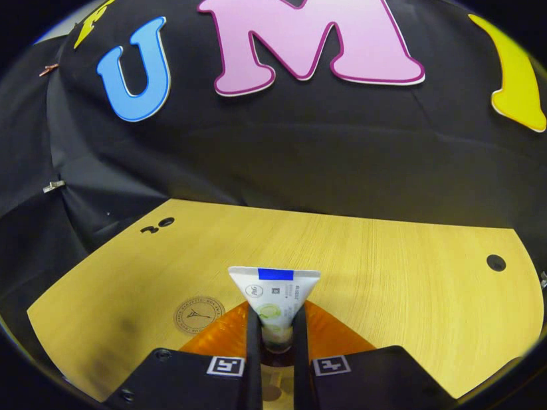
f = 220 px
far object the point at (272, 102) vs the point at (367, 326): The point at (272, 102)
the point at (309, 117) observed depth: 14 inches
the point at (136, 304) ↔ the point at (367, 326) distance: 16 inches
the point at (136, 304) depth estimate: 12 inches
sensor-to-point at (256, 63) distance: 12 inches
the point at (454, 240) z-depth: 12 inches
